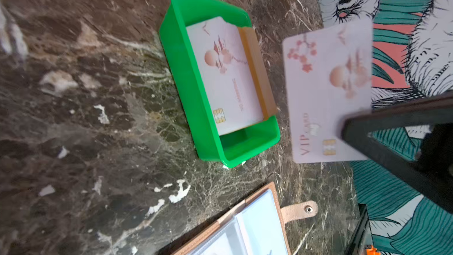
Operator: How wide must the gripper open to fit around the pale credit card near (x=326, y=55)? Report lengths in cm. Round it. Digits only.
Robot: 5
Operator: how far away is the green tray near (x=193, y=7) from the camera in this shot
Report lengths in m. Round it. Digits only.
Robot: 0.16
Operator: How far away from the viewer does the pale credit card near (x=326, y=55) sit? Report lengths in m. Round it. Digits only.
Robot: 0.13
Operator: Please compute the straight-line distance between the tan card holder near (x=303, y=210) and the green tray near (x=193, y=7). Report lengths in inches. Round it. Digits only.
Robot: 10
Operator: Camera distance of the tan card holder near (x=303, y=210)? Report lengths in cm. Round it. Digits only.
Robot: 27
